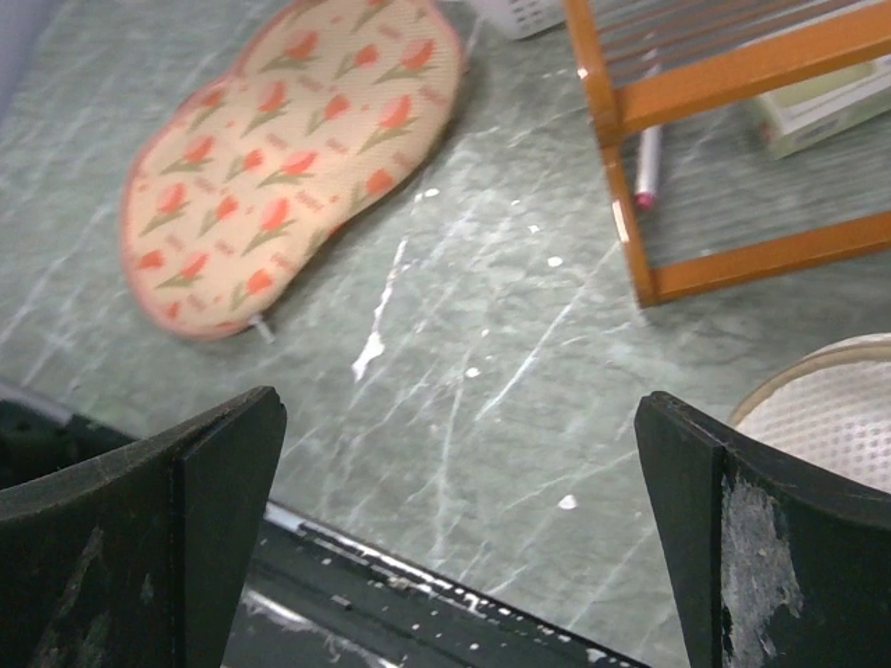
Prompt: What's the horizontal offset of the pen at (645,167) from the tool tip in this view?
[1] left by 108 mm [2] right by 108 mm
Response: 2

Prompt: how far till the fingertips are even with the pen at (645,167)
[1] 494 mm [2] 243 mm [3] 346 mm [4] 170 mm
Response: 2

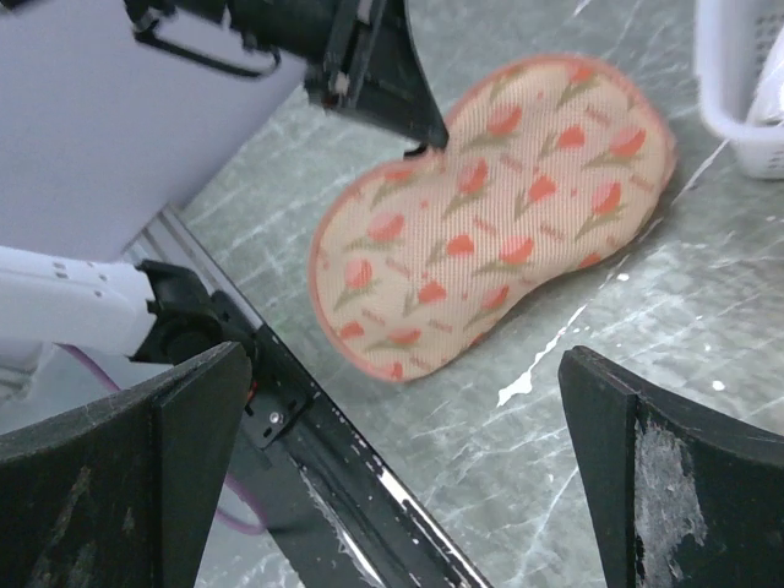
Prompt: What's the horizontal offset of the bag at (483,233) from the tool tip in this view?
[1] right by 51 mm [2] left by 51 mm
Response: 1

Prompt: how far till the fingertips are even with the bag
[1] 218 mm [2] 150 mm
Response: 1

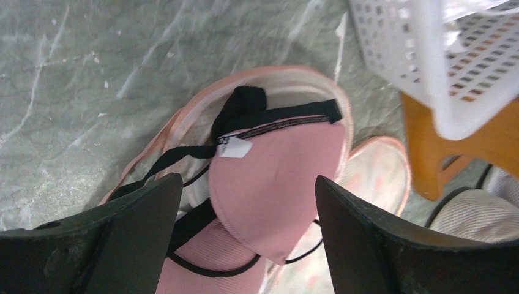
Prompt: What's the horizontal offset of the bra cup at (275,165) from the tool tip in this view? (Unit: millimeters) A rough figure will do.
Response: Right by 19 mm.

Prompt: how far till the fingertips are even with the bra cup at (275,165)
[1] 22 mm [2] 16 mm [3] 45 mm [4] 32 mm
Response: 3

